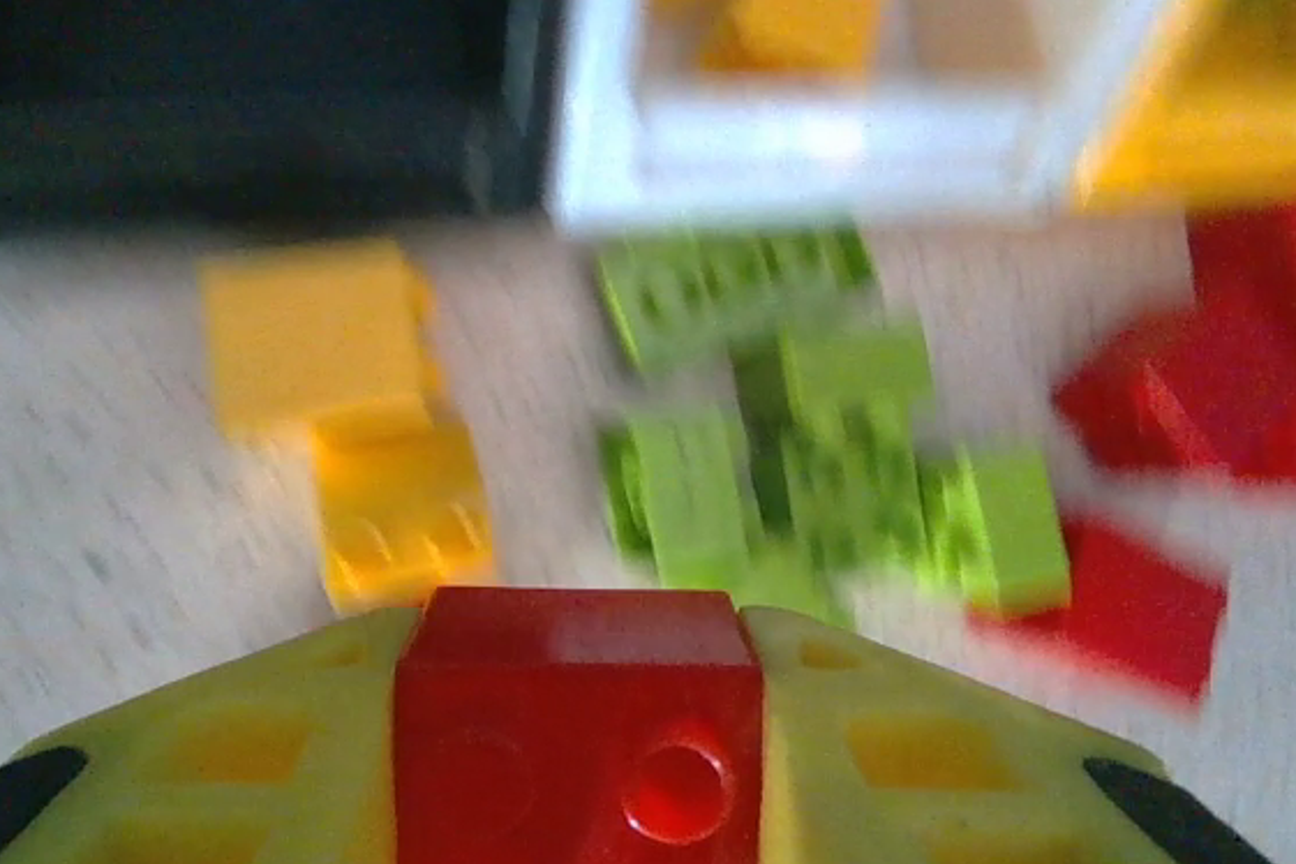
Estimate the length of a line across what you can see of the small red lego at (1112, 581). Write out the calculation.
True size ≈ 2.9 cm
Endpoints: (1086, 658), (1129, 536)
Size in the image = √((1129 - 1086)² + (658 - 536)²) = 129 px
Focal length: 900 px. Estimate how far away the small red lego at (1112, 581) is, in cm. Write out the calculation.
Distance from the camera = focal length × true size / size in the image = 900 × 2.9 / 129 = 20.2 cm
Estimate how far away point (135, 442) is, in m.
0.187
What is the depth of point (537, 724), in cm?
7.1
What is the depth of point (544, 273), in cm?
21.0
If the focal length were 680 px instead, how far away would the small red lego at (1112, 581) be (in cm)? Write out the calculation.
Distance from the camera = focal length × true size / size in the image = 680 × 2.9 / 129 = 15.3 cm
